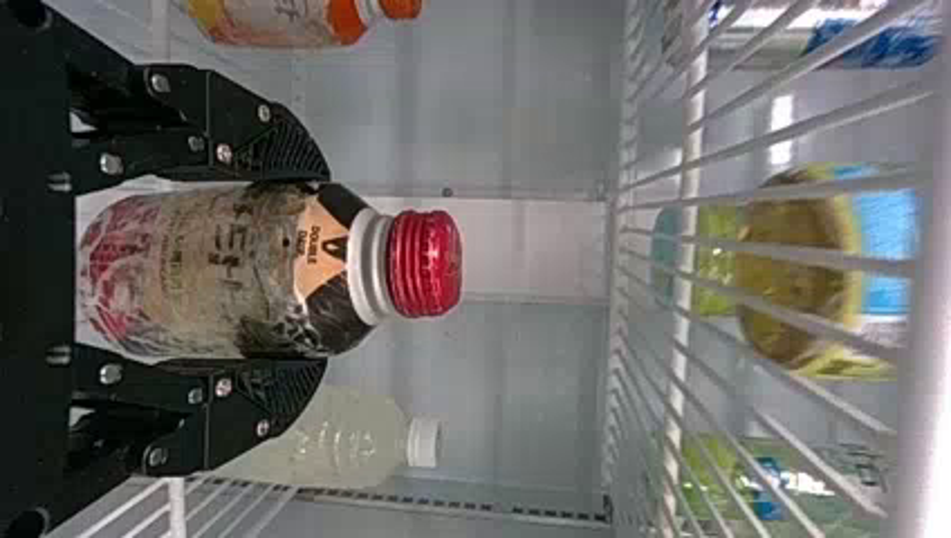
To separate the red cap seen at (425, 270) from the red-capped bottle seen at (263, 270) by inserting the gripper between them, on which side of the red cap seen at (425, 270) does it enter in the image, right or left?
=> left
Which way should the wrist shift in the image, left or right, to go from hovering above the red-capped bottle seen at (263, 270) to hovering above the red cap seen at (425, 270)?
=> right
